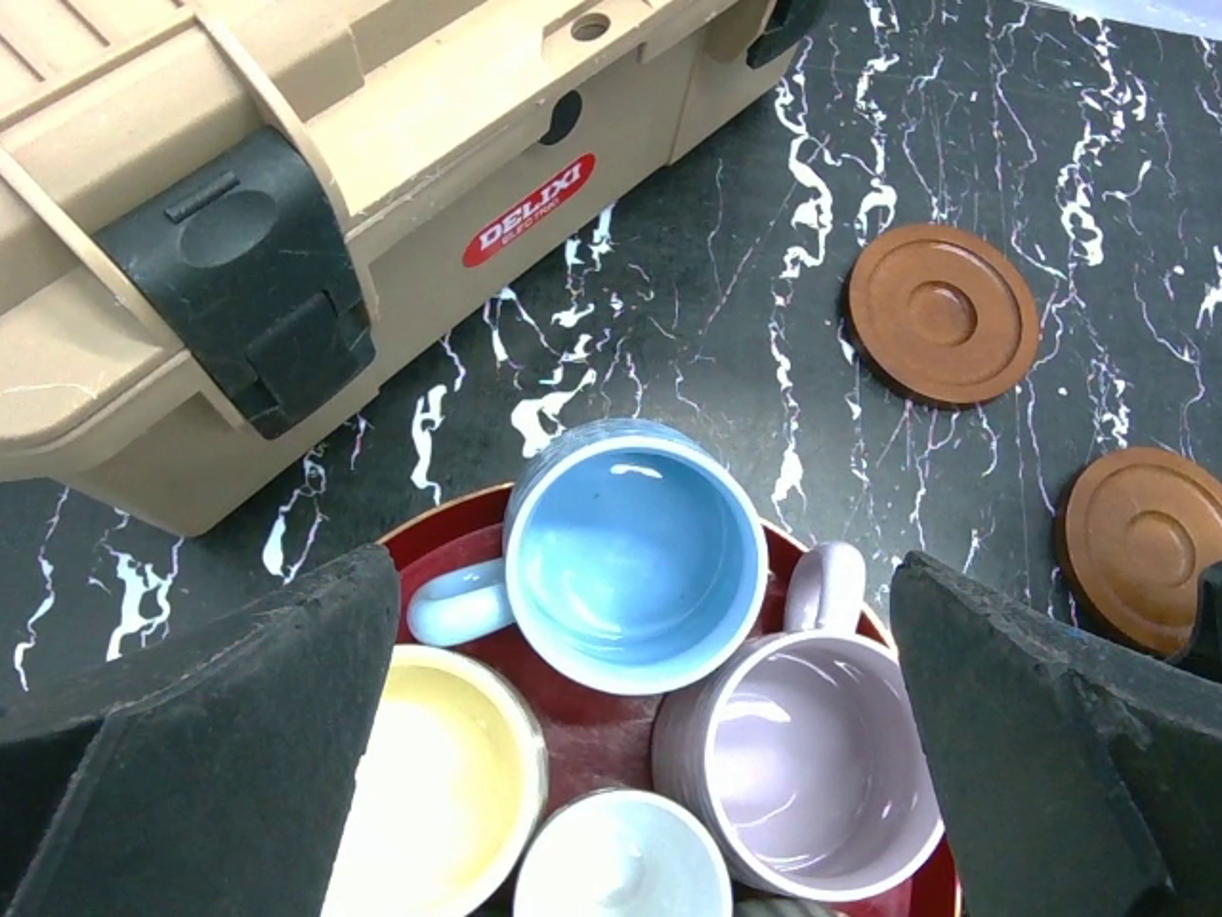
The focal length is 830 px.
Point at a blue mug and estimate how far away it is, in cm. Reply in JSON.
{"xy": [627, 574], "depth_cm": 35.3}
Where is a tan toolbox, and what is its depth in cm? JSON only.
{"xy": [207, 195], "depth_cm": 19.2}
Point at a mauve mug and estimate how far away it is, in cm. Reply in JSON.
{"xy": [791, 763], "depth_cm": 34.7}
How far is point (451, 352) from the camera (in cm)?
40.8
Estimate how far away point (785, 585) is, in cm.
37.1
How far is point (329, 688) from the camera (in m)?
0.119
